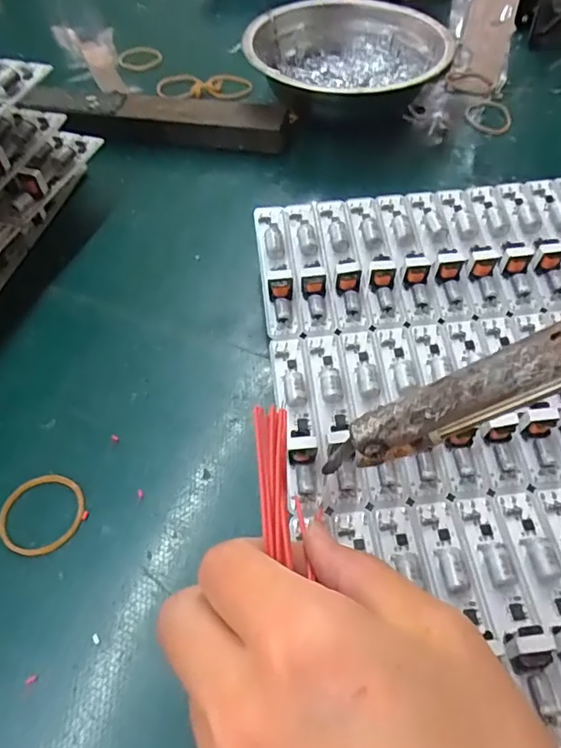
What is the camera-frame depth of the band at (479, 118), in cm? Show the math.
Edge pixels: (465, 118), (512, 118)
Real size across the view: about 3.0 cm
Apparent size = 512 - 465 = 47 px
Focal length: about 540 px
Distance = focal length * real size / apparent size = 540 * 3.0 / 47 = 34.5 cm
